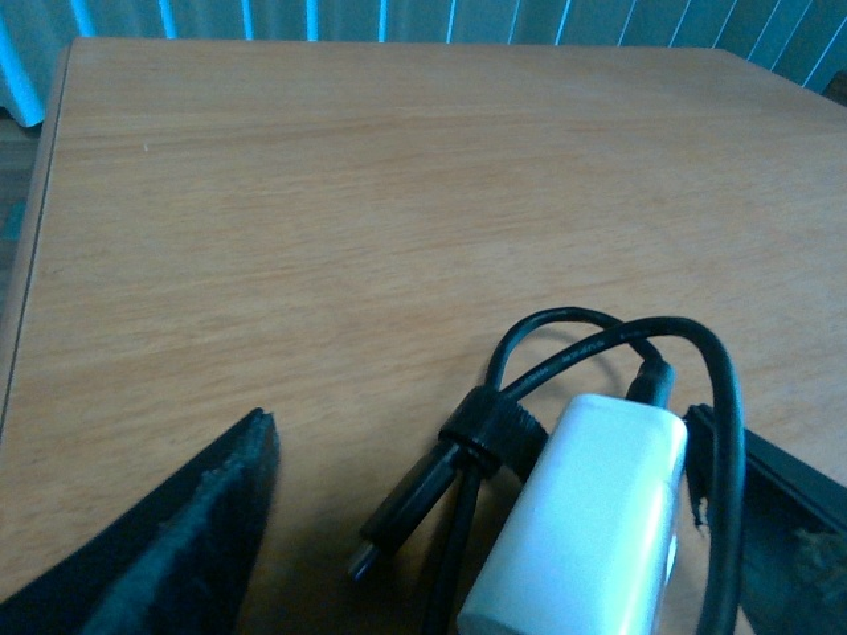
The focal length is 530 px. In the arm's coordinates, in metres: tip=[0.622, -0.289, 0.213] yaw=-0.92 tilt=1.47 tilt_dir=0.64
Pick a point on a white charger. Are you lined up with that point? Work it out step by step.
White charger: at (582, 531)
Spot straight below the gripper: (467, 453)
Gap right in the picture: about 0.015 m
Gap up in the picture: about -0.023 m
Picture right, in the arm's axes = (cos(yaw), sin(yaw)) = (cos(-0.92), sin(-0.92)) = (0.606, -0.796)
Picture up, in the arm's axes = (-sin(yaw), cos(yaw)) = (0.796, 0.606)
Move = gap right * picture right + gap up * picture up = 0.015 * (0.606, -0.796) + (-0.023) * (0.796, 0.606) = (-0.009, -0.026) m
Target = tip + move = (0.622, -0.289) + (-0.009, -0.026) = (0.613, -0.315) m
Length of the move = sqrt((-0.009)^2 + (-0.026)^2) = 0.028 m
Lined up (within 0.02 m)? 0.028 >= 0.02, so no
